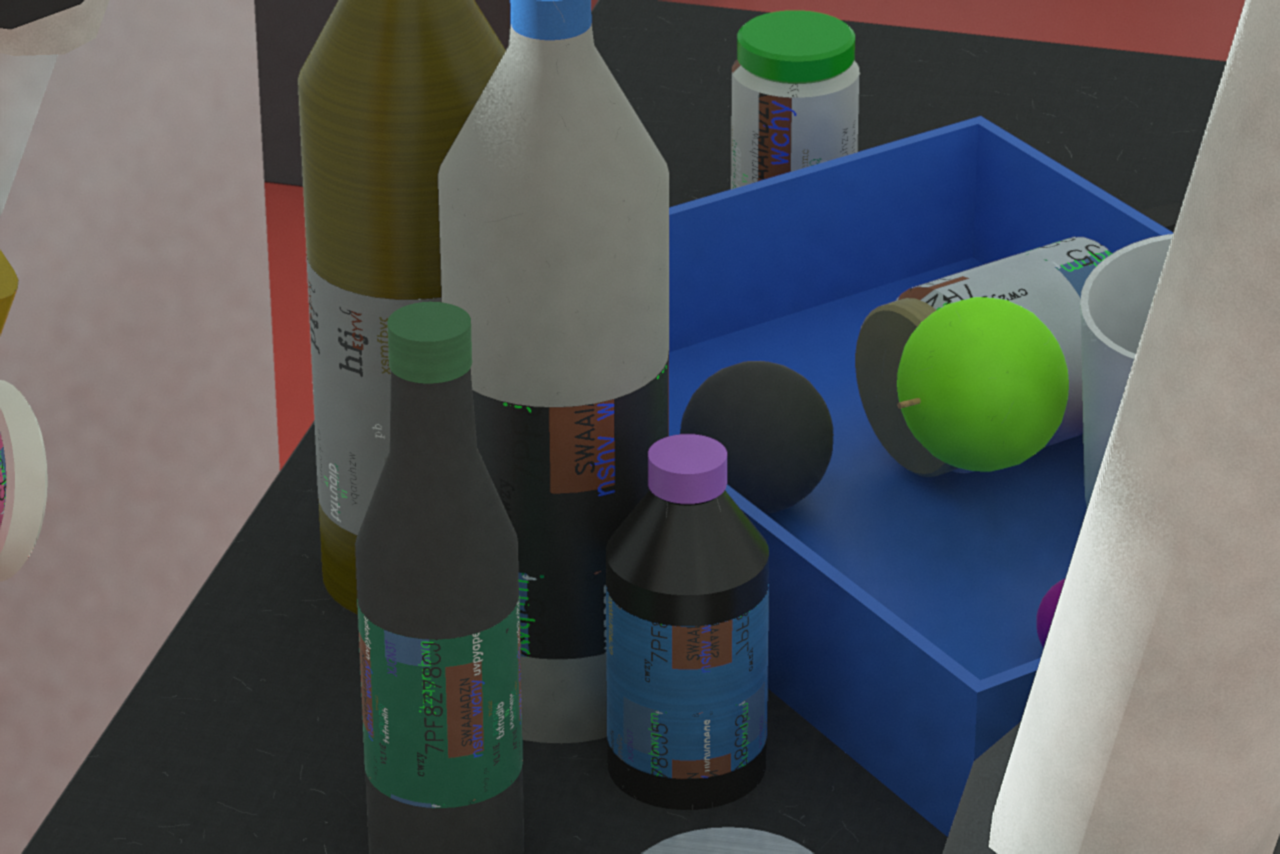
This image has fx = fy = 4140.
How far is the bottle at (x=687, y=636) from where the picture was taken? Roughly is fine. 158 cm
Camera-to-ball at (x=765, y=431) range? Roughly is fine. 176 cm
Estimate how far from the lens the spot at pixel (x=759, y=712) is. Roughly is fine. 161 cm
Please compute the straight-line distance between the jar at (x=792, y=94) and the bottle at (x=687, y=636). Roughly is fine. 49 cm
